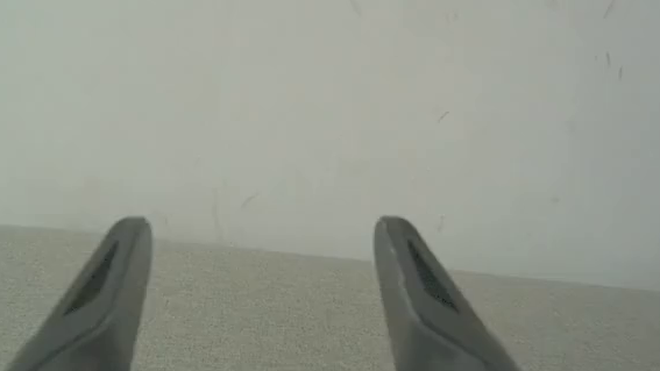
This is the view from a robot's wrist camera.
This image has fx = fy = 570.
measured distance the surface at (445, 80) to the surface at (136, 99) (mm):
328
Euclidean the surface at (380, 151)–the surface at (442, 20) (mm):
155
distance camera to the surface at (242, 57) (mm):
586
the surface at (289, 368) or the surface at (136, 99) in front:
surface at (289, 368)
